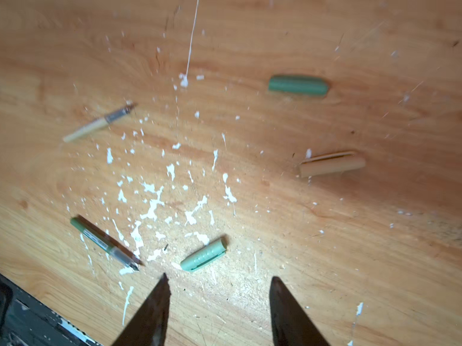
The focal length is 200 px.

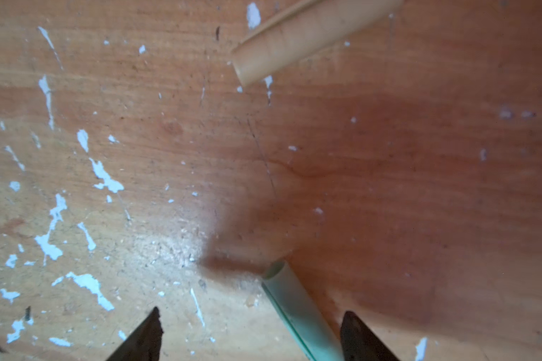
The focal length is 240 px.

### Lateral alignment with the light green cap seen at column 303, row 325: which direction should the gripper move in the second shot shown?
right

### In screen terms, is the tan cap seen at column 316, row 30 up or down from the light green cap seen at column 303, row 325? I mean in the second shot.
up

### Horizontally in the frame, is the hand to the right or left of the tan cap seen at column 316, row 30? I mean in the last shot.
left

